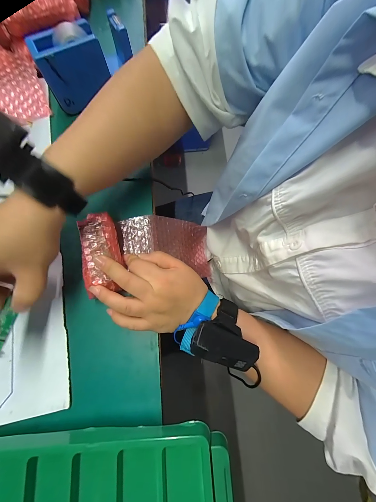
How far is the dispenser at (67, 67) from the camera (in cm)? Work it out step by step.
Endpoints: (35, 33), (80, 112)
True size ≈ 13.4 cm
Size in pixels = √((80 − 35)² + (112 − 33)²) = 91 px
Focal length ≈ 200 px
Depth = focal length × true size / size in pixels = 200 × 13.4 / 91 = 29.5 cm
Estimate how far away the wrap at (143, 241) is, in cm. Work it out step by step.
Endpoints: (81, 257), (205, 241)
True size ≈ 19.0 cm
Size in pixels = √((205 − 81)² + (257 − 241)²) = 125 px
Depth = focal length × true size / size in pixels = 200 × 19.0 / 125 = 30.4 cm
